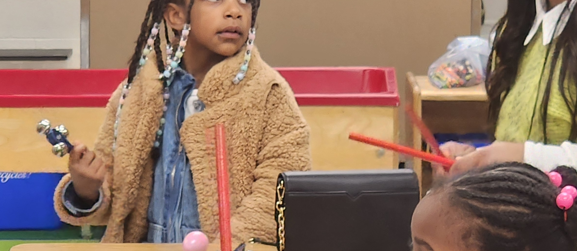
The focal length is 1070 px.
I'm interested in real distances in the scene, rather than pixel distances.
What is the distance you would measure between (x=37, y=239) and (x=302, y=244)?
215 centimetres

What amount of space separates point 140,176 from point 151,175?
0.03 m

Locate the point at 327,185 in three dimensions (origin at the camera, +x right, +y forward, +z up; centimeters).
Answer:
(7, 196, -11)

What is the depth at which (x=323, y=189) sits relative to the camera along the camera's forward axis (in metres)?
1.95

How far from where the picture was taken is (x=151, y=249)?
2.07 m

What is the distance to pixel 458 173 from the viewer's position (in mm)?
1338

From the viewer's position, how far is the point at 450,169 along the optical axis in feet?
5.51

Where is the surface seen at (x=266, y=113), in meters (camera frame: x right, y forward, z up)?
(-0.05, 2.22, 0.03)

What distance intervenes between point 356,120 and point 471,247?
174cm

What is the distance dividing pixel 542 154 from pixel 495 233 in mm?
590

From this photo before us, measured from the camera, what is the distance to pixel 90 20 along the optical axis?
3.84 m

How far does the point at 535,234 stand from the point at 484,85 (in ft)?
4.53

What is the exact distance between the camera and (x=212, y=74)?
219 cm

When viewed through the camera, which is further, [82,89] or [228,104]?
[82,89]

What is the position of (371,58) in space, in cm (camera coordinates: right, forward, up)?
(30, 390, 25)

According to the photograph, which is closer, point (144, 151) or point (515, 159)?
point (515, 159)

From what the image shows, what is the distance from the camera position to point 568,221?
127cm

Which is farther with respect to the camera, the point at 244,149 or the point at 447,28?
the point at 447,28

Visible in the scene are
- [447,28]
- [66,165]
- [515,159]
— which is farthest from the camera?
[447,28]

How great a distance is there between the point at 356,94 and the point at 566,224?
1780 mm

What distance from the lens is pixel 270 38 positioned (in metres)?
3.88

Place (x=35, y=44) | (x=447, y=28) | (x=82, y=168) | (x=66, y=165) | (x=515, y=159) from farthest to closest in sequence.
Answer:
(x=35, y=44) > (x=447, y=28) > (x=66, y=165) > (x=82, y=168) > (x=515, y=159)

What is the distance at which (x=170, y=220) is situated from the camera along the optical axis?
2239 mm
